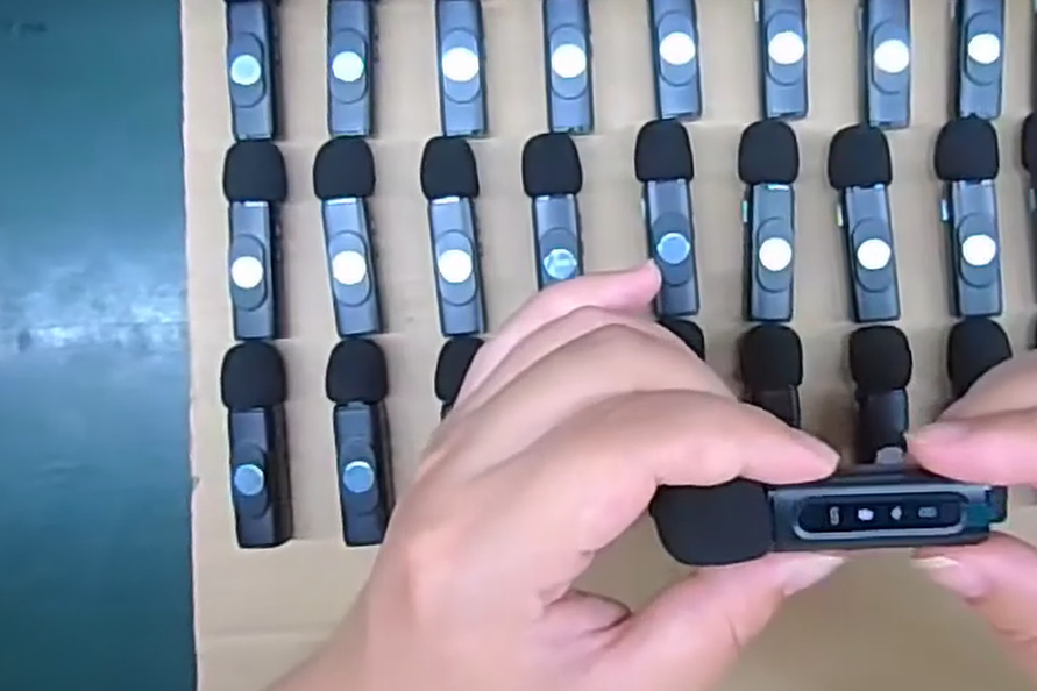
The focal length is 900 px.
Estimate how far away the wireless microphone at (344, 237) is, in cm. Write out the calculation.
Opposite edges: (343, 136), (353, 336)
Real span across the line of sight ≈ 6.6 cm
Span in pixels = √((353 − 343)² + (336 − 136)²) = 200 px
Distance from the camera = focal length × real span ÷ span in pixels = 900 × 6.6 ÷ 200 = 29.7 cm
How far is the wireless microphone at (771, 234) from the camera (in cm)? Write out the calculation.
Opposite edges: (768, 119), (767, 324)
Real span across the line of sight ≈ 6.8 cm
Span in pixels = √((768 − 767)² + (324 − 119)²) = 205 px
Distance from the camera = focal length × real span ÷ span in pixels = 900 × 6.8 ÷ 205 = 29.9 cm
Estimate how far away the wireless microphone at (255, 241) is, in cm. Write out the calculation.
Opposite edges: (254, 140), (254, 340)
Real span across the line of sight ≈ 6.6 cm
Span in pixels = 340 − 140 = 200 px
Distance from the camera = focal length × real span ÷ span in pixels = 900 × 6.6 ÷ 200 = 29.7 cm
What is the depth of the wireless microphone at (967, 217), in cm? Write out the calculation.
Opposite edges: (965, 117), (970, 318)
Real span across the line of sight ≈ 6.7 cm
Span in pixels = √((970 − 965)² + (318 − 117)²) = 201 px
Distance from the camera = focal length × real span ÷ span in pixels = 900 × 6.7 ÷ 201 = 30.0 cm
